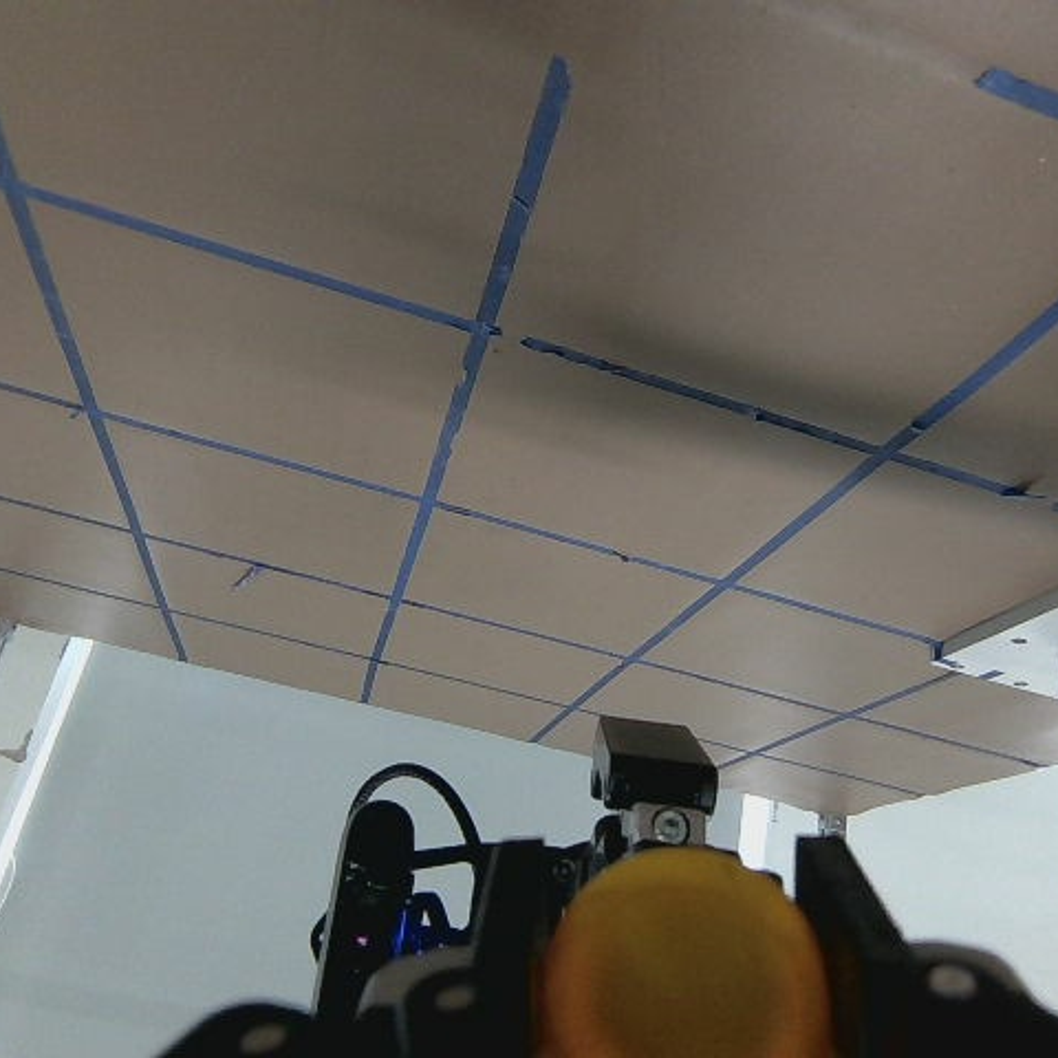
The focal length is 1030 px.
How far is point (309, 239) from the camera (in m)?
0.502
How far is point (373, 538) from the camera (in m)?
0.846
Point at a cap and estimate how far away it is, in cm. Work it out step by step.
Position in the image: (684, 959)
Edges: (547, 952), (821, 952)
Apparent size = 821 − 547 = 274 px
Physical size ≈ 3.6 cm
Depth = focal length × physical size / apparent size = 1030 × 3.6 / 274 = 13.5 cm
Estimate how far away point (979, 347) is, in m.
0.489
